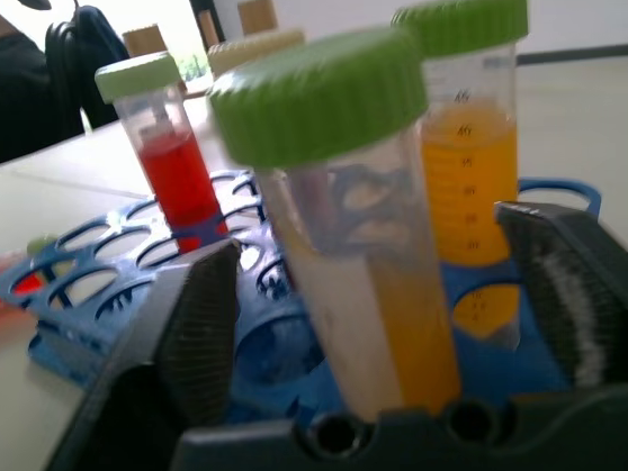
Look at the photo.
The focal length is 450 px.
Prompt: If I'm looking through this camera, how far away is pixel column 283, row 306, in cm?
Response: 14.0

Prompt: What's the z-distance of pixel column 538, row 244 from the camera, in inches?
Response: 3.3

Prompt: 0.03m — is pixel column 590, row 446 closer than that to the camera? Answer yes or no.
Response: no

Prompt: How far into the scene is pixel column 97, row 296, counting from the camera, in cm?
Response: 16.6

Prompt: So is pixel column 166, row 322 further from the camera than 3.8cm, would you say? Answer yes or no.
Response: yes

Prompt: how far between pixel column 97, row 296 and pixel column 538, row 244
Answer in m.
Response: 0.150

